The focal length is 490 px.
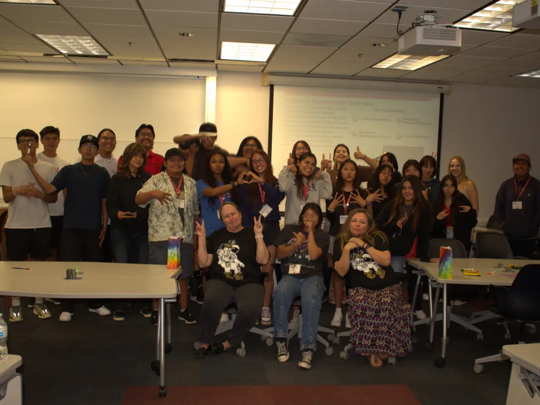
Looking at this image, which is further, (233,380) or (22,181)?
(22,181)

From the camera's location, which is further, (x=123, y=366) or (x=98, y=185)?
(x=98, y=185)

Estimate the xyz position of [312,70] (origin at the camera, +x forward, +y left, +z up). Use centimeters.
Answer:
(685, -60, 187)

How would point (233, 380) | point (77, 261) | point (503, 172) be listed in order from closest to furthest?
point (233, 380)
point (77, 261)
point (503, 172)

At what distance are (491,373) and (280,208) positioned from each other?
4.07 m

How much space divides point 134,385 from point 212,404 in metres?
0.57

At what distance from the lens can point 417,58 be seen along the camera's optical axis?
19.8ft

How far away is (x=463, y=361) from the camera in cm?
364

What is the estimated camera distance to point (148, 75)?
702cm

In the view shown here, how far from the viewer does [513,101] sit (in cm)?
773

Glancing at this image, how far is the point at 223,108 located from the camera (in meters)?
7.17

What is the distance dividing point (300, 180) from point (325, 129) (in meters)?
3.22

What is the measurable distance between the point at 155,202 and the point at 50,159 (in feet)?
4.52

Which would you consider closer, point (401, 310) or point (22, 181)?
point (401, 310)

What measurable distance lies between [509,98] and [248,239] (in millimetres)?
6040

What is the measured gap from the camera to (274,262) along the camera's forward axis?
4.12 m

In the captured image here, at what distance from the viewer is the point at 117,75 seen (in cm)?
704

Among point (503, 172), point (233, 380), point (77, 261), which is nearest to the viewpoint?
point (233, 380)

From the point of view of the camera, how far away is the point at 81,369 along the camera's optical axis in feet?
10.8

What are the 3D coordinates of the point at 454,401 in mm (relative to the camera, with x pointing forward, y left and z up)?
(2980, -1141, -1229)

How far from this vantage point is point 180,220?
4008 millimetres

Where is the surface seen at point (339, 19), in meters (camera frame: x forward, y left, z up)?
(4.49, -0.65, 1.70)

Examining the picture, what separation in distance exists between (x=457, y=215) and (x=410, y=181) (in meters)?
0.88
